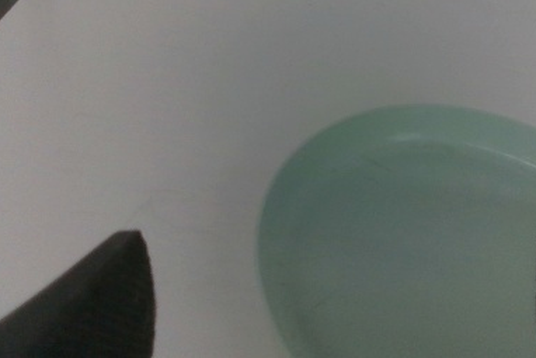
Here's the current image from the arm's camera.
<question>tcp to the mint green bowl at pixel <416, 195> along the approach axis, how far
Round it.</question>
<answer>16 cm</answer>
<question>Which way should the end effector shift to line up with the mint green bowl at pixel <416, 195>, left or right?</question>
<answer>Right</answer>
